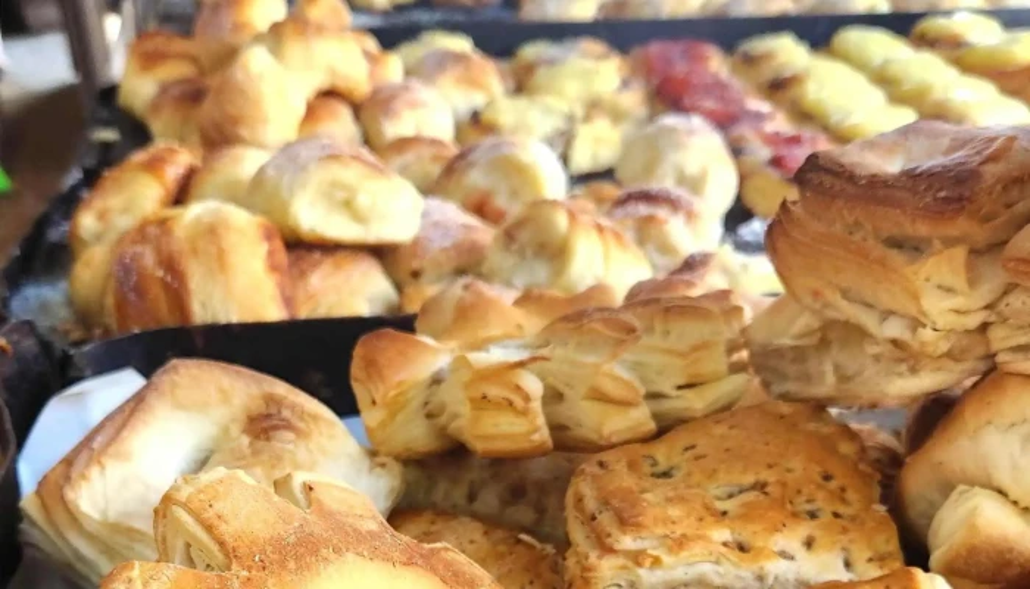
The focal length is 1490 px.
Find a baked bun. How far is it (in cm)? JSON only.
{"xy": [202, 442], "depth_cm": 42.4}
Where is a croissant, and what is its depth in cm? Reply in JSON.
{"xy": [334, 196], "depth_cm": 56.7}
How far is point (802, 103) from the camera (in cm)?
77.0
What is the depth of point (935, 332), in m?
0.371
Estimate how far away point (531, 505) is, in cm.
42.4
